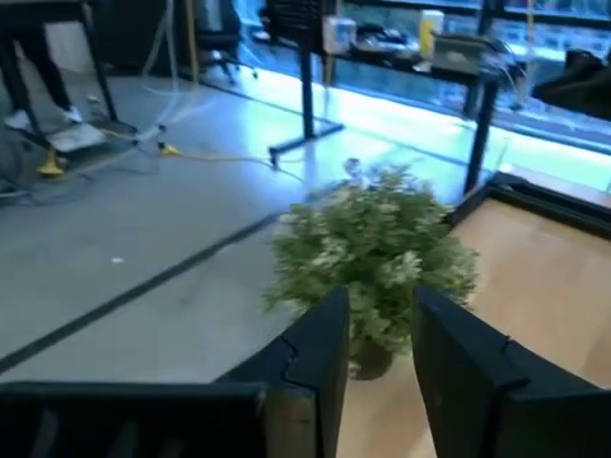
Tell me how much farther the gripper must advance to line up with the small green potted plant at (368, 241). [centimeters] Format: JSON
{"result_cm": 20.0}
